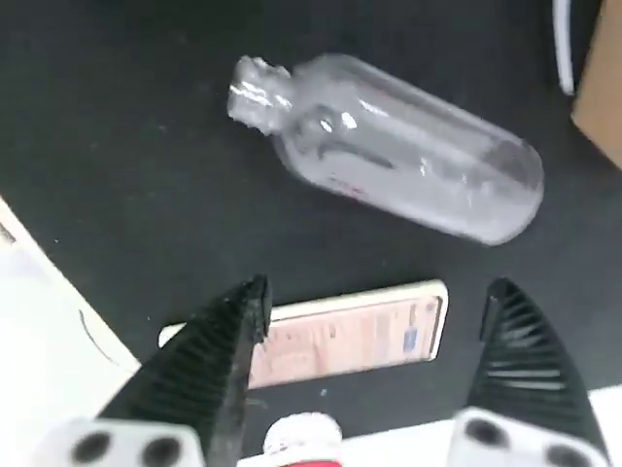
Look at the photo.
[request] Give the depth of the spot at 538,346 relative to the camera. No need to be exact.
[reply] I'd estimate 10 cm.
[request] The flat cream card at 351,336 and the spot at 421,50: which of them is farther from the lens?
[reply] The flat cream card at 351,336 lies farther out.
[request] Of the two, the spot at 87,197 and the spot at 78,300, which one is farther back?
[reply] The spot at 78,300 is further away.
[request] Depth to the spot at 328,228, please. No need to be exact.
[reply] I'd say 20 cm.
[request] the depth at the spot at 136,93? No need to be exact.
[reply] Depth: 14 cm.
